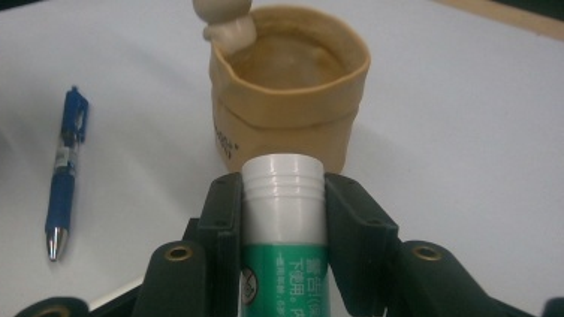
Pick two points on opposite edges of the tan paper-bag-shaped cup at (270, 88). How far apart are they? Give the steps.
Real span ≈ 6.6 cm
Opposite edges: (212, 88), (362, 90)
Span in pixels = sqrt((362 - 212)^2 + (90 - 88)^2) = 150 px
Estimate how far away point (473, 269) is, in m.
0.156
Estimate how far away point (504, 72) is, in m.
0.261
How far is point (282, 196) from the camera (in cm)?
8.0
